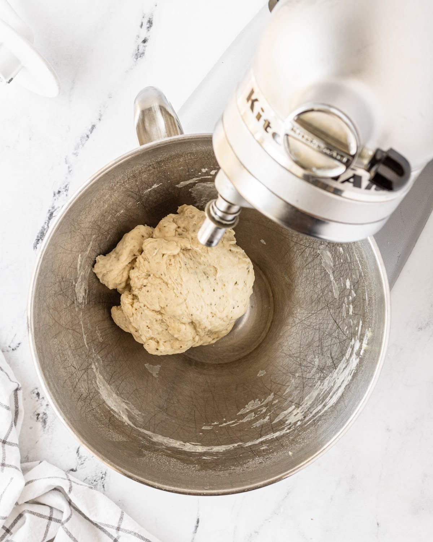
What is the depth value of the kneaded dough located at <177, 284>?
42.7 centimetres
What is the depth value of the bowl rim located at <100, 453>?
39.2 centimetres
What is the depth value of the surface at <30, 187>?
51.3 centimetres
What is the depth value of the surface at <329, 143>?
26.4 centimetres
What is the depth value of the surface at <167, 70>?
50.2 centimetres
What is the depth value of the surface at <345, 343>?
43.4 centimetres
